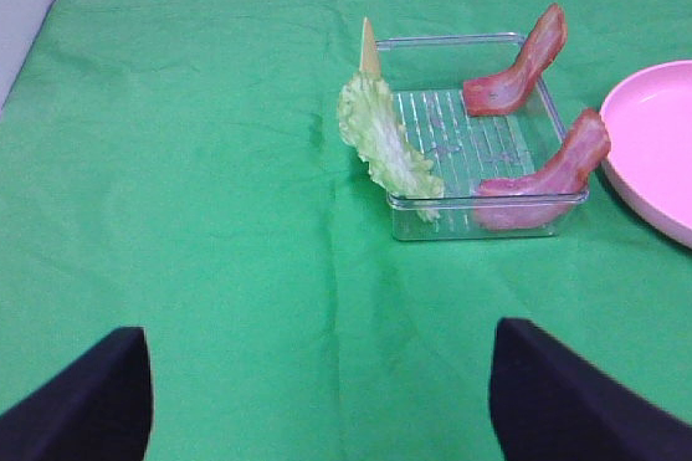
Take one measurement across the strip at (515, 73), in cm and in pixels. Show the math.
Real size ≈ 10.5 cm
Opposite edges: (469, 114), (566, 28)
Apparent size = √((566 - 469)² + (114 - 28)²) = 130 px
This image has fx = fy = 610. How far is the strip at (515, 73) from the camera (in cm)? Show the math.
Depth = focal length × real size / apparent size = 610 × 10.5 / 130 = 49.3 cm
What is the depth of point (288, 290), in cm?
42.3
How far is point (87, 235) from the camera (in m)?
0.461
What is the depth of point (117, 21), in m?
0.651
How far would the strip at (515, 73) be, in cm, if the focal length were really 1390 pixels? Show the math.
Depth = focal length × real size / apparent size = 1390 × 10.5 / 130 = 112.3 cm
